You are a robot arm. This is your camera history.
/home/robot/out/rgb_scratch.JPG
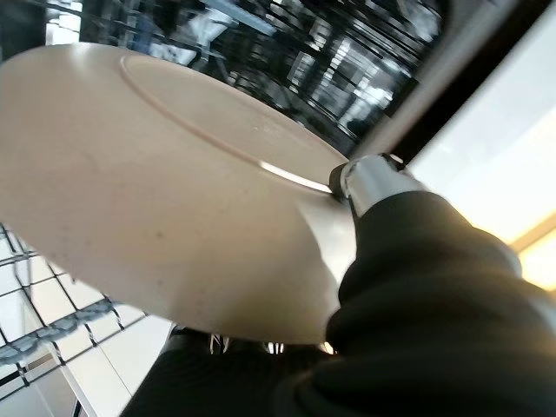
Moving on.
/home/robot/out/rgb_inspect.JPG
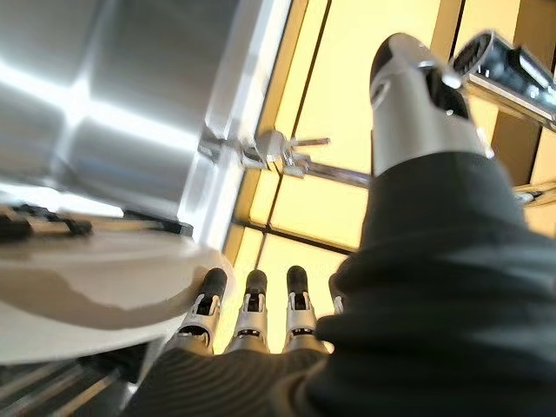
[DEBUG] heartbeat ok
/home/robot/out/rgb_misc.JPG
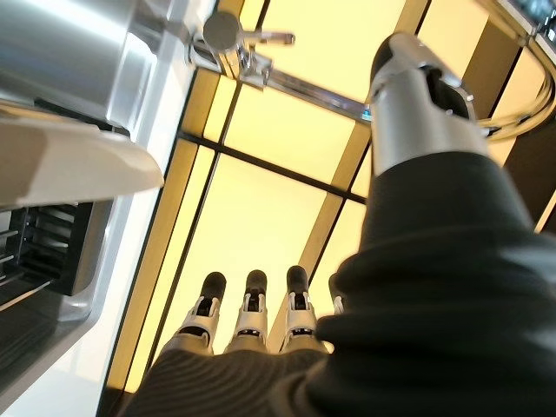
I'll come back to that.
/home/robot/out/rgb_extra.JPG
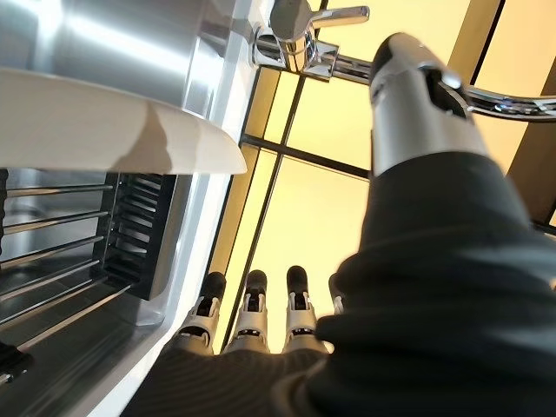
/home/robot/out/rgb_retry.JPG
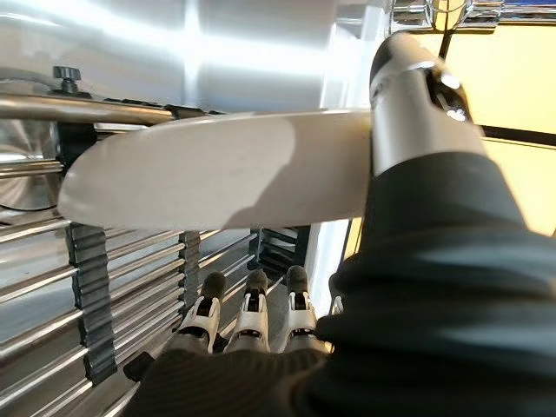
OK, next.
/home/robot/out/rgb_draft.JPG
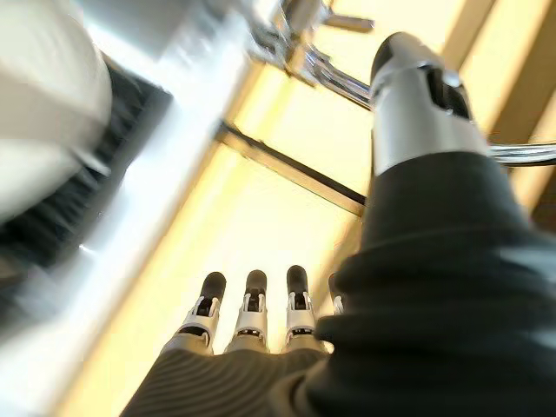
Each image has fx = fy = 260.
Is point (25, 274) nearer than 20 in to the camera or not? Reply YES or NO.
YES
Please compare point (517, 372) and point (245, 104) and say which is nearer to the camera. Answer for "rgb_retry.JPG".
point (517, 372)
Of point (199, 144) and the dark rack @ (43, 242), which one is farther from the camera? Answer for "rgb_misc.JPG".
point (199, 144)
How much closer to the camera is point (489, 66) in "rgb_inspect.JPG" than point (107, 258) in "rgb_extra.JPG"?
5.6 in
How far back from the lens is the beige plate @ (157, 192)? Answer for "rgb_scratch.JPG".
3.1 in
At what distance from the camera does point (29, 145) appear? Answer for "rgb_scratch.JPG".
3.0 in
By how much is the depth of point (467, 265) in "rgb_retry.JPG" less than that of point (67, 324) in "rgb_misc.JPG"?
11.5 in
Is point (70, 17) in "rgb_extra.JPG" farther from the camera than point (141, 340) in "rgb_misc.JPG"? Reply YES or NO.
NO
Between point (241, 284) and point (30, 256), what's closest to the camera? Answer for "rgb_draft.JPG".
point (30, 256)
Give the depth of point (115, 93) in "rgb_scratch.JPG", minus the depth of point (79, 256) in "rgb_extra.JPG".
-8.1 in
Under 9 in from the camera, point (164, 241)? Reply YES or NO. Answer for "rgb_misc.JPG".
NO
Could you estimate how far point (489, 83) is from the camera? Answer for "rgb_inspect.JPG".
7.0 in
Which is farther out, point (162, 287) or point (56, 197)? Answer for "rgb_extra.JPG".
point (162, 287)
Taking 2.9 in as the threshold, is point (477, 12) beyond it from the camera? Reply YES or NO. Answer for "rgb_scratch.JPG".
YES
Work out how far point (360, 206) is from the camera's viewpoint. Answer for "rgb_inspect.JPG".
18.3 in
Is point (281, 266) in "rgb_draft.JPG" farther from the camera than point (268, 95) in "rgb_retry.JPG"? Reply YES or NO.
YES
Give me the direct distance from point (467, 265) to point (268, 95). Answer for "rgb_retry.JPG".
11.5 in
